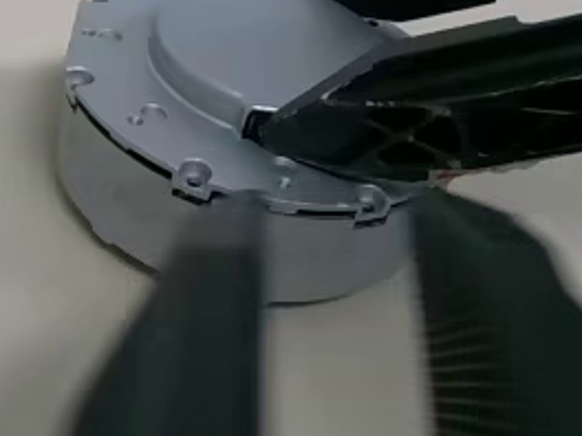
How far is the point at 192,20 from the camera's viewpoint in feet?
0.617

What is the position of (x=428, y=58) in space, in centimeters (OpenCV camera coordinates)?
(2.4, -2.8, 15.0)

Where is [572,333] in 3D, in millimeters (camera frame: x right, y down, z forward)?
(23, 10, 73)

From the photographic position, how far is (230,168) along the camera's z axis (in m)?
0.165

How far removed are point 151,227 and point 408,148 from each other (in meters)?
0.054

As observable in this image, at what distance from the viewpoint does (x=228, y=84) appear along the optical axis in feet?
0.562

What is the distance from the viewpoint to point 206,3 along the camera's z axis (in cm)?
19.5

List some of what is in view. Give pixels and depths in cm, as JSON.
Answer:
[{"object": "housing", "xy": [139, 190], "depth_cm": 16.9}]

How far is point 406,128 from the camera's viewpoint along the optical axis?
0.493 feet

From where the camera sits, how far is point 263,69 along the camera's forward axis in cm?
17.8

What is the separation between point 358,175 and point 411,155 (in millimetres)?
14

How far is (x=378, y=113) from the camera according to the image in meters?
0.150

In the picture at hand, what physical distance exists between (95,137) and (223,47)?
34 millimetres

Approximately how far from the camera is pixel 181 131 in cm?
17.0
